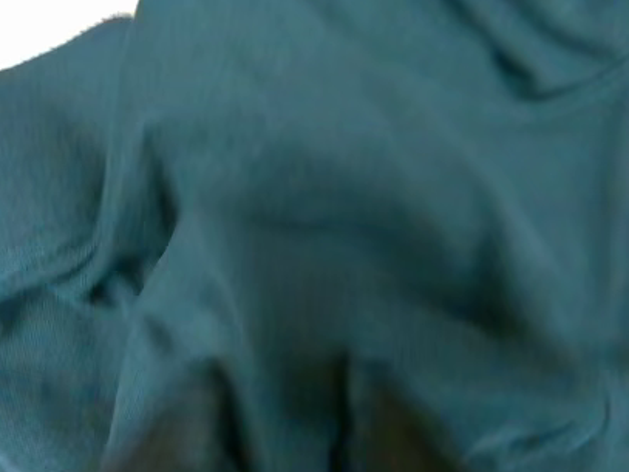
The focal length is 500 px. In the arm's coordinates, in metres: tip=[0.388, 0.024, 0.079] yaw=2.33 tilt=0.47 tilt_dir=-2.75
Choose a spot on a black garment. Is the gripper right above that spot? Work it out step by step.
Black garment: pixel (345, 231)
Going straight down, the gripper lands at: (251, 301)
Offset right in the picture ≈ 0.032 m
Offset up in the picture ≈ 0.022 m
Picture right, in the arm's axes = (cos(yaw), sin(yaw)) = (cos(2.33), sin(2.33)) = (-0.688, 0.725)
Picture up, in the arm's axes = (-sin(yaw), cos(yaw)) = (-0.725, -0.688)
Move = offset right × picture right + offset up × picture up = 0.032 × (-0.688, 0.725) + 0.022 × (-0.725, -0.688) = (-0.038, 0.008) m
Goal = tip + move = (0.388, 0.024) + (-0.038, 0.008) = (0.350, 0.032) m
Length of the move = √((-0.038)² + 0.008²) = 0.039 m
Lined up (within 0.02 m)? 0.039 ≥ 0.02, so no
